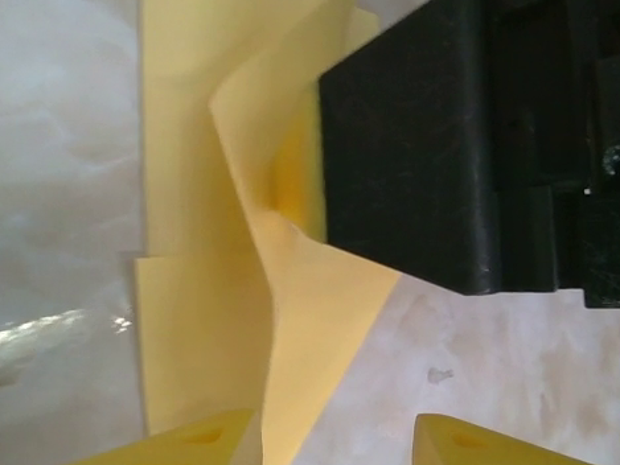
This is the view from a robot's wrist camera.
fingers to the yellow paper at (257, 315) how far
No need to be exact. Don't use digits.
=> six centimetres
